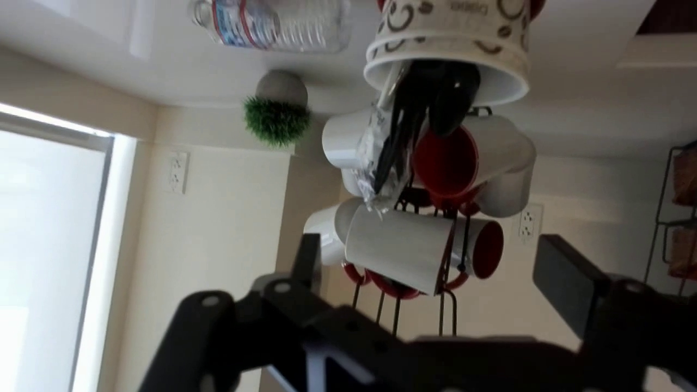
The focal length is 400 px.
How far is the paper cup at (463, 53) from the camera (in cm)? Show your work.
Physical size ≈ 7.8 cm
Edge pixels: (366, 53), (527, 53)
Size in pixels = 527 − 366 = 161 px
Distance = focal length × physical size ÷ size in pixels = 400 × 7.8 ÷ 161 = 19.4 cm
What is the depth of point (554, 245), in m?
0.146
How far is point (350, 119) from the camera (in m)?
0.518
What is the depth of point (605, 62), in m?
0.491
